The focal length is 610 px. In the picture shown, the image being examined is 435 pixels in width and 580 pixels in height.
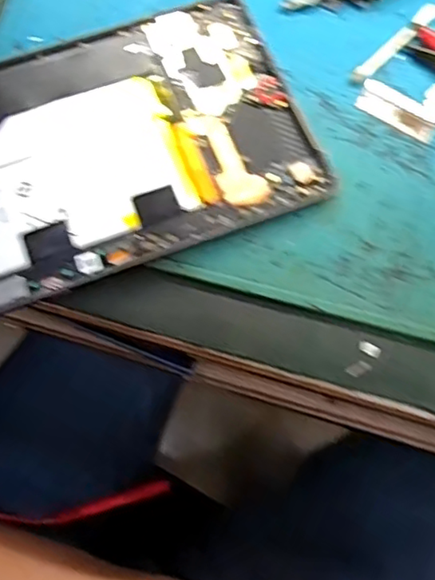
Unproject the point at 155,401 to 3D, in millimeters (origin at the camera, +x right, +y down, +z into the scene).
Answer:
(-53, 88, 511)

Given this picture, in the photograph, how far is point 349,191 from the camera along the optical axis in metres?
0.310

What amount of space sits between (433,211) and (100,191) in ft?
0.543

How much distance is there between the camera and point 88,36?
0.307 m

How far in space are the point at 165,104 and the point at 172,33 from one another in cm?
4.4

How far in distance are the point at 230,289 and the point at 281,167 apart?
6.6 cm

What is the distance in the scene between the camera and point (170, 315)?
0.296 metres

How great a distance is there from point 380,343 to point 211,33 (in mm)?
180

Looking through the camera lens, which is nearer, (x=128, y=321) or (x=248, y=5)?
(x=128, y=321)

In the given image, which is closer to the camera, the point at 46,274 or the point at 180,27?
the point at 46,274

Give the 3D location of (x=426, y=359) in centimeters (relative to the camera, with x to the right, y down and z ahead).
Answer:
(9.3, 2.9, 30.1)

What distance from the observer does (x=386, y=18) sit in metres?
0.334

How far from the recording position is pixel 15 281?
0.271 m

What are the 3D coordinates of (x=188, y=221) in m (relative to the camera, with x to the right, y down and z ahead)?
(-0.015, -0.034, 0.292)

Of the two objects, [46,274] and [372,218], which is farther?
[372,218]

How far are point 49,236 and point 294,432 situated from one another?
862 mm

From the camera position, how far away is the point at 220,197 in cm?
29.5

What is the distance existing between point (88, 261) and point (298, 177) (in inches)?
4.38

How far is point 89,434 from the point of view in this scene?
495mm

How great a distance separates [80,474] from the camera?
1.596 ft

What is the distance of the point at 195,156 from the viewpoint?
0.972 feet
